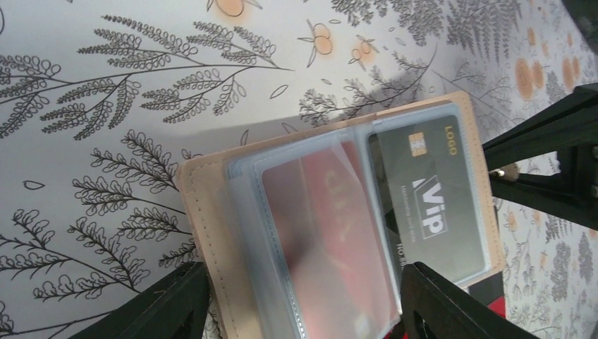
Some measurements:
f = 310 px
The gold chip near <417, 144> appears at a camera distance of 15.1 cm.
The horizontal and vertical correction to target the gold chip near <417, 144> is 5.5 cm to the right and 1.9 cm up.
To be in line with the red card near <325, 226>, the fingertips should slide 0.7 cm to the right.
